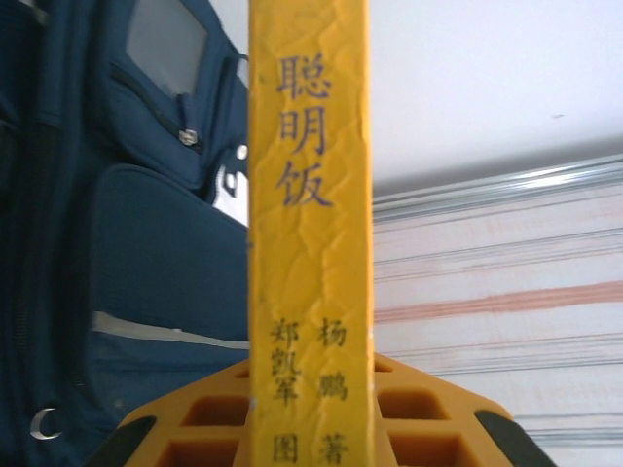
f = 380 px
Please tell me the depth of point column 381, row 260 as seen from the camera. Report lengths in millimetres.
roughly 815 mm
Please tell me the depth of point column 528, row 65 as seen from the camera. Report lengths in millimetres.
roughly 597 mm
Please tell me the depth of point column 462, row 275 as seen from the camera. Report lengths in millimetres.
roughly 745 mm
Please tell me the depth of point column 218, row 152 as seen from the camera. Report lengths in millimetres.
roughly 340 mm
Please tell me the depth of point column 408, row 447 as seen from the camera. Report lengths in millimetres.
roughly 59 mm
Please tell me the depth of point column 305, row 199 as seen from the camera. Report lengths in millimetres.
roughly 54 mm
